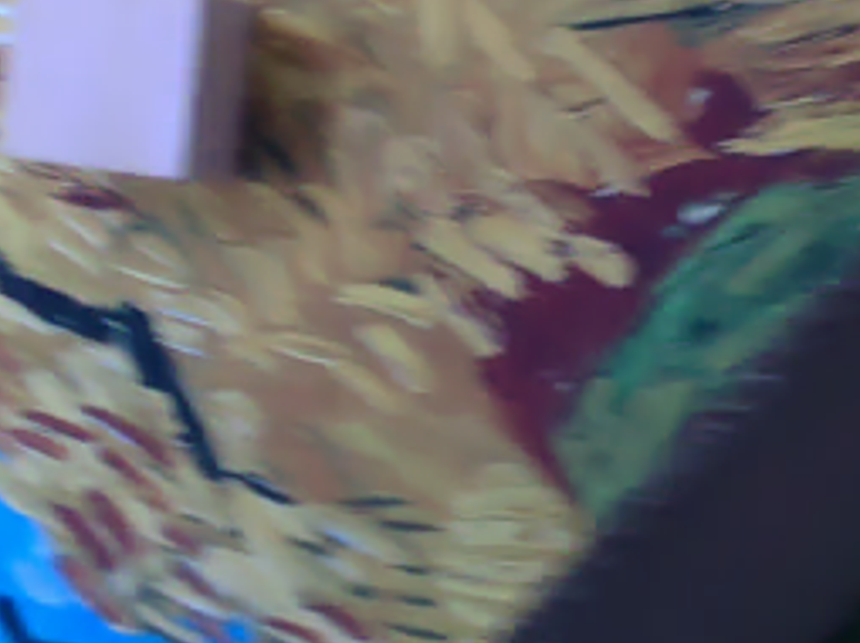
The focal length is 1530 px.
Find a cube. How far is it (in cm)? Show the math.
Position in the image: (130, 49)
Edge pixels: (10, 62), (242, 90)
Span in pixels = sqrt((242 - 10)**2 + (90 - 62)**2) = 234 px
Physical span ~ 7.5 cm
Distance = focal length * physical span / span in pixels = 1530 * 7.5 / 234 = 49.0 cm
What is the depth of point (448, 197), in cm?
53.1
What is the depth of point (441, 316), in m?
0.534
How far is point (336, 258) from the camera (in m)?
0.535
